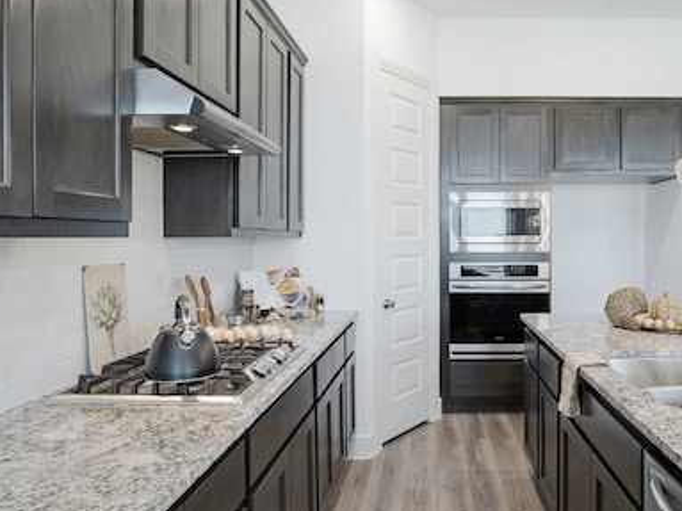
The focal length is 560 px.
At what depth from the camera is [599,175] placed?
14.1ft

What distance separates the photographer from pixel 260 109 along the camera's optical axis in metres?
2.77

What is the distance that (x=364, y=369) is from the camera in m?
3.69

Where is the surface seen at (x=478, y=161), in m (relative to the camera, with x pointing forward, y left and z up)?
(4.30, -1.08, 0.74)

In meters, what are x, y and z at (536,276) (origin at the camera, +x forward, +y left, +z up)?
(4.26, -1.55, -0.17)

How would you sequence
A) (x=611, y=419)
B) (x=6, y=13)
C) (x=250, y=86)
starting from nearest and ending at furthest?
(x=6, y=13), (x=611, y=419), (x=250, y=86)

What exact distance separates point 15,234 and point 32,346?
73 centimetres

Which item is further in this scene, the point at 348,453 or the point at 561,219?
the point at 561,219

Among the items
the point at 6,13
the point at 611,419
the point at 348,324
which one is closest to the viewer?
the point at 6,13

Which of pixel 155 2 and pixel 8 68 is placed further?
pixel 155 2

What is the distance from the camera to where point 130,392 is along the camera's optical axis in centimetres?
177

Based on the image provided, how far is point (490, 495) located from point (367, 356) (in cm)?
115

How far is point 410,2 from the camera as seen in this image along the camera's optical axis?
4.02 metres

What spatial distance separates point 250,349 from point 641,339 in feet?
5.73

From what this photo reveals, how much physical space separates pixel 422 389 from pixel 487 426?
0.55 m

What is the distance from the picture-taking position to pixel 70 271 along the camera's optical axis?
1999 mm

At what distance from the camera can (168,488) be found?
3.74ft

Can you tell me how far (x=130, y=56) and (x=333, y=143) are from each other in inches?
84.1

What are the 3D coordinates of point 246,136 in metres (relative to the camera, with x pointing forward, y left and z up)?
(2.15, 0.34, 0.44)

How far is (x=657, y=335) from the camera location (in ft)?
8.21

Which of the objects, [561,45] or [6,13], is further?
[561,45]

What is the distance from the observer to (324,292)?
12.2ft

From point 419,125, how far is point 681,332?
231 cm
